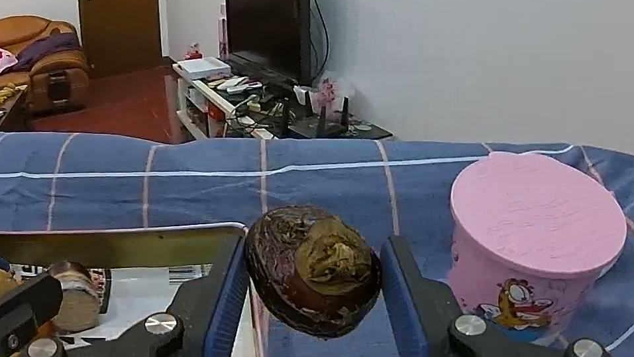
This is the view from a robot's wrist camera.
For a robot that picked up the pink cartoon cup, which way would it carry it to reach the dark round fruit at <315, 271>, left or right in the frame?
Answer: left
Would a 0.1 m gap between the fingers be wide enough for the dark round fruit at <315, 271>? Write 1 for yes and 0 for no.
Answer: 1
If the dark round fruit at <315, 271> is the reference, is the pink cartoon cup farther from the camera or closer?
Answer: farther
